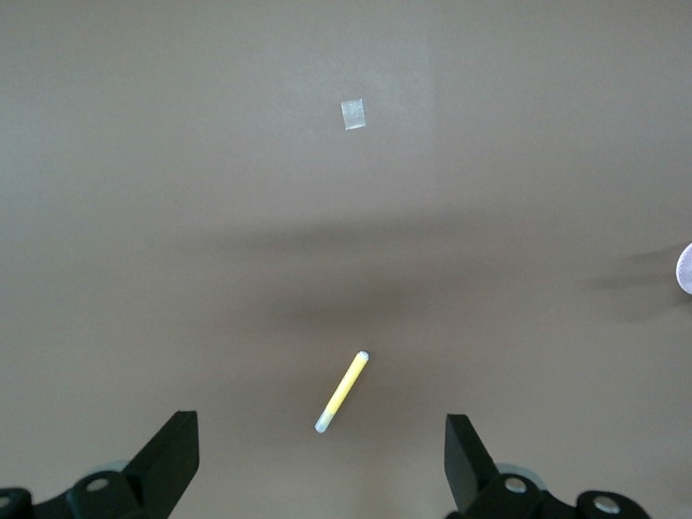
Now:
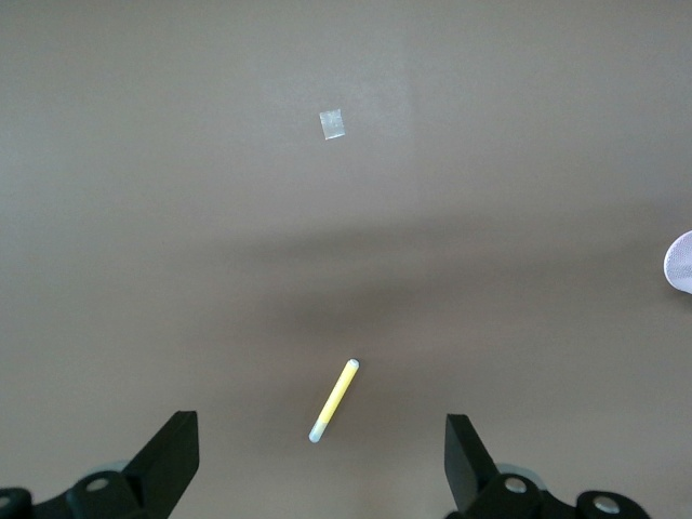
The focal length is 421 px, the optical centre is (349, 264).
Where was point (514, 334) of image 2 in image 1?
[524, 332]
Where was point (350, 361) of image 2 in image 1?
[360, 353]
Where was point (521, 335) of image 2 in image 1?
[531, 333]
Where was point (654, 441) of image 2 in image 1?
[657, 443]
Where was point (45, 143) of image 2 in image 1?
[62, 121]
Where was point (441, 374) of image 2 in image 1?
[450, 369]
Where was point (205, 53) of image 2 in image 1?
[228, 37]
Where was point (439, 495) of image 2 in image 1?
[441, 491]
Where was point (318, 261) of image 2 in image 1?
[332, 251]
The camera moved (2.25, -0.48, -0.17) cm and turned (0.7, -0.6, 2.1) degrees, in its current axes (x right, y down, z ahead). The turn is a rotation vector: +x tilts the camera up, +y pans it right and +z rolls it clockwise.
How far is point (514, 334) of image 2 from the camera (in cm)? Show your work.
Same point in image 1: (524, 332)
Lens distortion: small
Without the rotation = (524, 332) rotated by (-0.7, 0.6, -2.1) degrees = (532, 331)
Shift in x = 532 - 514 = 18 px
Pixels from centre = 532 - 349 = 183 px
Depth = (focal length * move right - pixels from centre * move ahead) / shift = (421 * 2.25 - 183 * (-0.17)) / 18 = (947.25 - (-31.11)) / 18 = 978.36 / 18 = 54.4 cm
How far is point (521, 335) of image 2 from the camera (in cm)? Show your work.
Same point in image 1: (531, 333)
Lens distortion: small
Without the rotation = (531, 333) rotated by (-0.7, 0.6, -2.1) degrees = (539, 332)
Shift in x = 539 - 521 = 18 px
Pixels from centre = 539 - 349 = 190 px
Depth = (focal length * move right - pixels from centre * move ahead) / shift = (421 * 2.25 - 190 * (-0.17)) / 18 = (947.25 - (-32.3)) / 18 = 979.55 / 18 = 54.4 cm
